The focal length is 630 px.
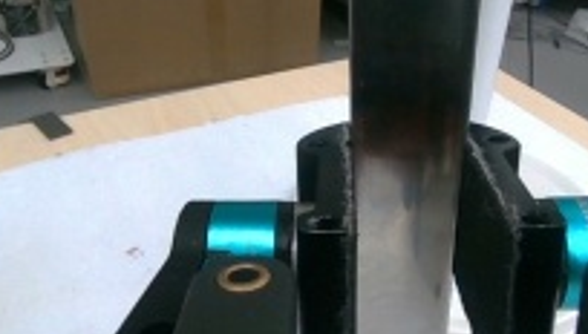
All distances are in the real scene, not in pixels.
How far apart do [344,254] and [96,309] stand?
0.300 meters

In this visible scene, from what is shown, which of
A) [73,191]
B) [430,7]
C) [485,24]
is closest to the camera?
[430,7]

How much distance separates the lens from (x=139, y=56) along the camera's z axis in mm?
1837

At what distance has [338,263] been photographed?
83 millimetres

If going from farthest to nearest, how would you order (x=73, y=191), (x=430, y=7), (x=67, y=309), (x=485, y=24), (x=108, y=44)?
(x=108, y=44), (x=73, y=191), (x=67, y=309), (x=485, y=24), (x=430, y=7)

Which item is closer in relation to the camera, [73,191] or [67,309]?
[67,309]

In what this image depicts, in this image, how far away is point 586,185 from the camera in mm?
457

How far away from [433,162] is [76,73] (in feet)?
6.679

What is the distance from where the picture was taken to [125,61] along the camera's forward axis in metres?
1.831

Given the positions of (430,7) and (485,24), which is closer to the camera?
(430,7)

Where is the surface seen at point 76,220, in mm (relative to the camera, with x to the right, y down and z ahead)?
(-140, 34, 417)

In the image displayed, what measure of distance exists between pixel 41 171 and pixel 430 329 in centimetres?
42.3

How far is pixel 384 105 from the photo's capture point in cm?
7.8

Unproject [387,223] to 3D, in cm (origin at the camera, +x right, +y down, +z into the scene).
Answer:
(1.3, 0.8, 8.4)

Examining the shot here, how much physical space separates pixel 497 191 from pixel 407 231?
0.046ft

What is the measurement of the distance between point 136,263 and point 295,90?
0.878ft

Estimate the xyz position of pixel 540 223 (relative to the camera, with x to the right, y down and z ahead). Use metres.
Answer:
(0.031, 0.007, 0.077)

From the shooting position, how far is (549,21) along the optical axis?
2543mm

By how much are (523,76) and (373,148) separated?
2.213 m

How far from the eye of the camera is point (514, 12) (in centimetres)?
258.2

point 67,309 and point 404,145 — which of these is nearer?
point 404,145

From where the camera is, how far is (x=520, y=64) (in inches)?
86.47

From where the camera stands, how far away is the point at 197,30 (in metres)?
1.862
